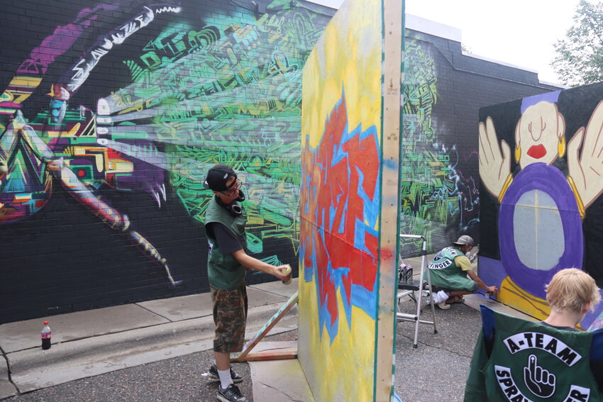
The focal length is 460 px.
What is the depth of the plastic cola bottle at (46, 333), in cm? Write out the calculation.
Opposite edges: (46, 320), (46, 349)
Real span ~ 29.4 cm
Apparent span = 349 - 320 = 29 px
Distance = focal length * real span / apparent span = 460 * 29.4 / 29 = 466.3 cm
